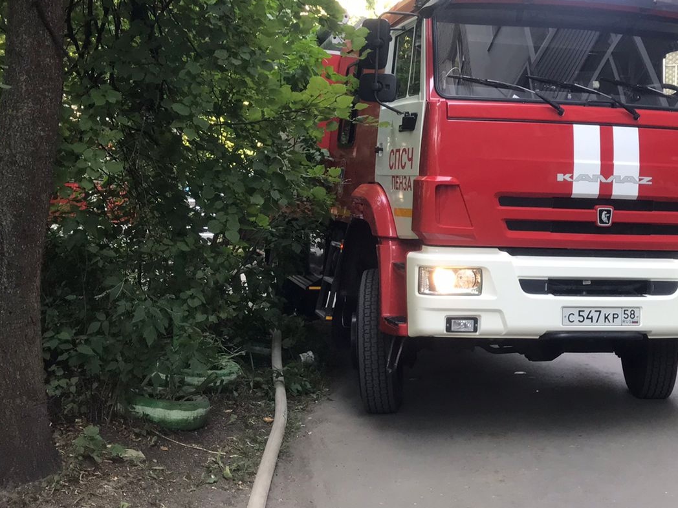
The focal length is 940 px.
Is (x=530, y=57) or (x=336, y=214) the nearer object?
(x=530, y=57)

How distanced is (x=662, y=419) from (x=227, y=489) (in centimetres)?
307

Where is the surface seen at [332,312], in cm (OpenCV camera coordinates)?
(-5, 47, 765)

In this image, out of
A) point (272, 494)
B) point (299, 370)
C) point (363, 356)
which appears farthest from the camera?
point (299, 370)

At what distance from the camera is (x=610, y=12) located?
5.82 meters

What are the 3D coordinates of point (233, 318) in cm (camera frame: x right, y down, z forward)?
(-85, 52, 767)

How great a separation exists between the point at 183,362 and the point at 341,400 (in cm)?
171

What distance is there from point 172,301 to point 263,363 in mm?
2455

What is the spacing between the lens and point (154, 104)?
558 centimetres

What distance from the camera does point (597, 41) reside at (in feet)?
19.2

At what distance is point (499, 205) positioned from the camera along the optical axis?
17.9 ft

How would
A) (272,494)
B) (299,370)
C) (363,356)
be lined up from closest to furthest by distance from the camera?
(272,494), (363,356), (299,370)

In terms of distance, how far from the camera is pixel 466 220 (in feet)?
17.8

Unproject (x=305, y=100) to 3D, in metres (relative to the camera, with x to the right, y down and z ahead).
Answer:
(-0.22, -0.98, 5.95)

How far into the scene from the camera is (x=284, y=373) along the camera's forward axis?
23.8 feet

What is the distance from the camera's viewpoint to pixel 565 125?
547cm

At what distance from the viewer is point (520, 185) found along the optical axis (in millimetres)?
5430

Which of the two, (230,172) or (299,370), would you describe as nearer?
(230,172)

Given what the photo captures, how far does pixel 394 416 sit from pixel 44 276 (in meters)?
2.54

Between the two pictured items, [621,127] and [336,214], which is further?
[336,214]

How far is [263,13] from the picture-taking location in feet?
18.3

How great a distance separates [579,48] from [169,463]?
138 inches

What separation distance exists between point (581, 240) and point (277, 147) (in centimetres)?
199
